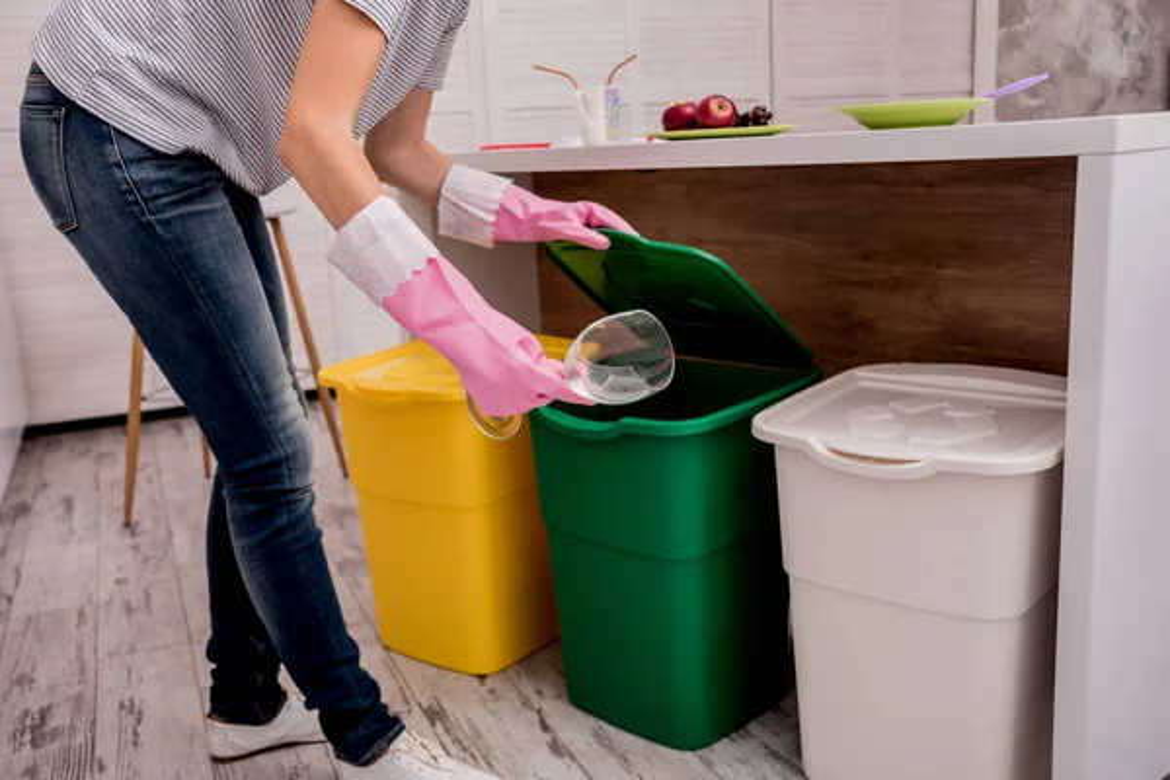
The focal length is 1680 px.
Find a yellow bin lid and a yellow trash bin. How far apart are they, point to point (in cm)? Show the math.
Yellow bin lid: at (410, 373), depth ~ 262.1 cm
Yellow trash bin: at (445, 513), depth ~ 252.6 cm
Difference across the image ~ 22.2 cm
Depth difference = 262.1 - 252.6 = 9.5 cm
Distance = sqrt(difference across the image**2 + depth difference**2) = sqrt(22.2**2 + 9.5**2) = 24.1 cm
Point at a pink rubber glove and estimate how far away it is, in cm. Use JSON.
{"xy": [447, 312], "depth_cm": 183.5}
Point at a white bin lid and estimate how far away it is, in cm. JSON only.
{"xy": [925, 422], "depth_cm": 211.0}
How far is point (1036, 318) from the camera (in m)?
2.282
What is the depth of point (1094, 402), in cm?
194.3
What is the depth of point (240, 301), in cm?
201.0
